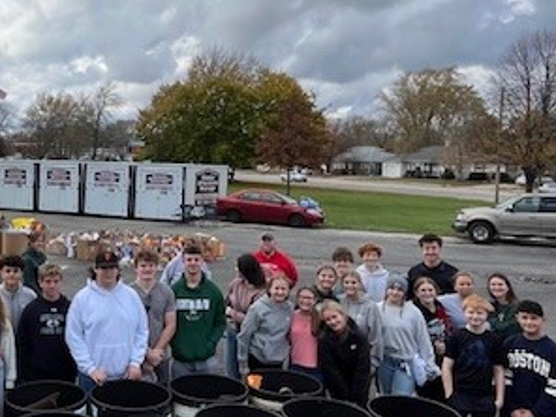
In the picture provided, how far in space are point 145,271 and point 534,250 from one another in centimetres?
1795

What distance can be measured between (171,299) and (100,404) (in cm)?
121

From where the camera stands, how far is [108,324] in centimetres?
467

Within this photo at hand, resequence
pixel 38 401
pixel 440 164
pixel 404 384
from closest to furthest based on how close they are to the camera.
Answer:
pixel 38 401, pixel 404 384, pixel 440 164

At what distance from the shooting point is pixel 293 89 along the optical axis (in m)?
47.4

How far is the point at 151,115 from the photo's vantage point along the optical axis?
4644 cm

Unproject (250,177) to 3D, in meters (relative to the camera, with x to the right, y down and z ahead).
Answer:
(-2.98, -3.21, 63.36)

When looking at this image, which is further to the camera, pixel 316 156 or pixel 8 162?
pixel 316 156

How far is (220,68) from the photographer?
59.2m

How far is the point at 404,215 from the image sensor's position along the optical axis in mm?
31349

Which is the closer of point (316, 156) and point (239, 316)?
point (239, 316)

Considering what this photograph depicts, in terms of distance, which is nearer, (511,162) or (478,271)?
(478,271)

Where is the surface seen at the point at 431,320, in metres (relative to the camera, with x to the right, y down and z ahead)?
(1.36, 1.01, 6.12)

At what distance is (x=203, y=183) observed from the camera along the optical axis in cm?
2470

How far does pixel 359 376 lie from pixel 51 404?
2.38 meters

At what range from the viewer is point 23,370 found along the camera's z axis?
4.88 m

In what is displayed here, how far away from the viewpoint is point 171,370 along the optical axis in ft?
17.7

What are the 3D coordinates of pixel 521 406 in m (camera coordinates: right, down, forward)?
(1.69, 1.40, 4.91)

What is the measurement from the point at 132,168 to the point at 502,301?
64.9 feet

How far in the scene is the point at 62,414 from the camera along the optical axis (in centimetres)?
389

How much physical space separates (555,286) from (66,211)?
18.0 m

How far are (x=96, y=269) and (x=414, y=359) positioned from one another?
9.00 feet

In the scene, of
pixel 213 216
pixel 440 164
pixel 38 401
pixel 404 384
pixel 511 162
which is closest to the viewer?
pixel 38 401
